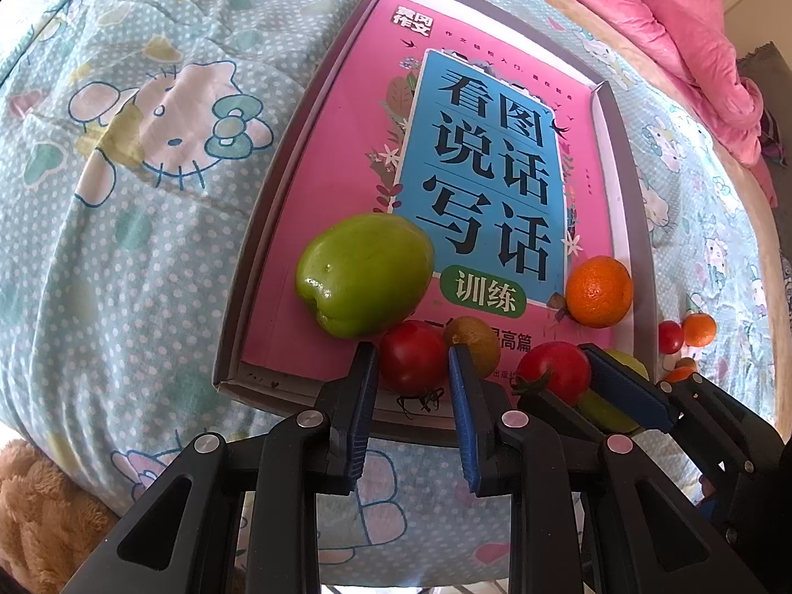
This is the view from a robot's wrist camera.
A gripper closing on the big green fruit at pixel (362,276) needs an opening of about 5.0 centimeters.
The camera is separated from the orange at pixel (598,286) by 16.4 centimeters.
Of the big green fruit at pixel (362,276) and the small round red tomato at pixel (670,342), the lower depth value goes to the big green fruit.
